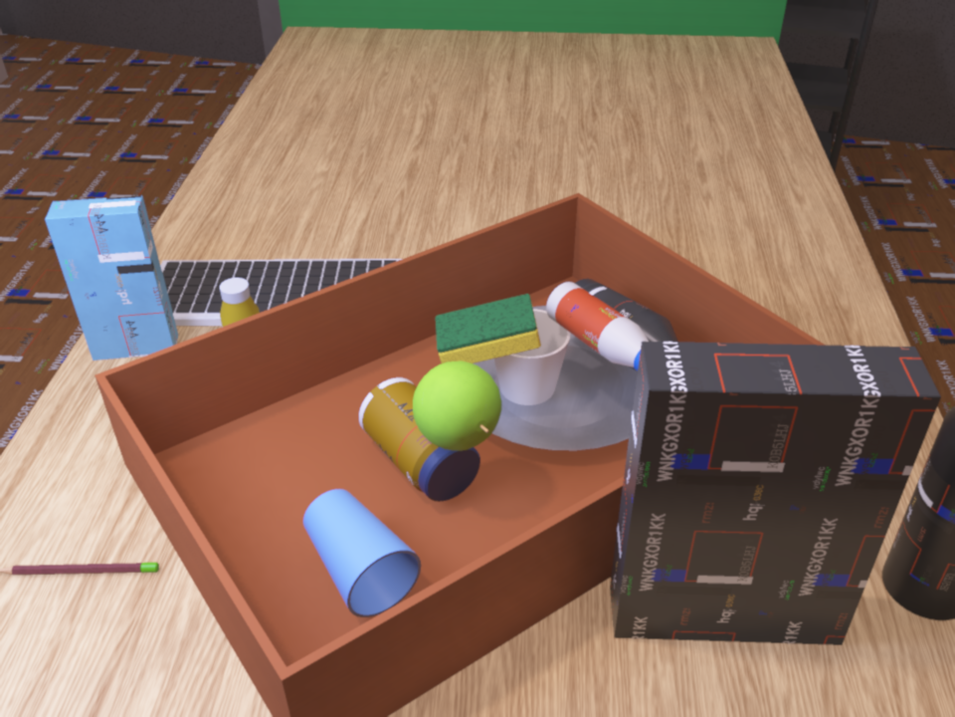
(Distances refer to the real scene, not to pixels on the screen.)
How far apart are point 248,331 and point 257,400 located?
0.093 metres

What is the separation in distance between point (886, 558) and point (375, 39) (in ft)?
4.765

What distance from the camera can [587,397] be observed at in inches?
40.98

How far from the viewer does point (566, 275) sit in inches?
48.24

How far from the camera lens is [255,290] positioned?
118.9 cm

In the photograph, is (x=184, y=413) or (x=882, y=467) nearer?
(x=882, y=467)

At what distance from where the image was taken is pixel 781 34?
2.906 m

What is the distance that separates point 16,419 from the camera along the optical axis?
79.10 inches

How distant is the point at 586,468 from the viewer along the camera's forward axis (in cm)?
96.2

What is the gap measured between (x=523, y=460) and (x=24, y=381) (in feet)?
5.089

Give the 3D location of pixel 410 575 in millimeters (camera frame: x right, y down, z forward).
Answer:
(-59, 191, 833)

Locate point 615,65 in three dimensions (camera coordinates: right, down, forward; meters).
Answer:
(0.261, -0.555, 1.792)

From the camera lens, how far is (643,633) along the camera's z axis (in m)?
0.803

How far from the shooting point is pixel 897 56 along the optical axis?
2.844 meters

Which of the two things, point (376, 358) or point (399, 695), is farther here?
point (376, 358)

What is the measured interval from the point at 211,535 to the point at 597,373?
1.483 ft

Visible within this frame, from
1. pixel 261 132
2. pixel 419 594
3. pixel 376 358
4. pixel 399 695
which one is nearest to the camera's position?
pixel 419 594

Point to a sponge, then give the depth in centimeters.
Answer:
(487, 331), 95.7 centimeters
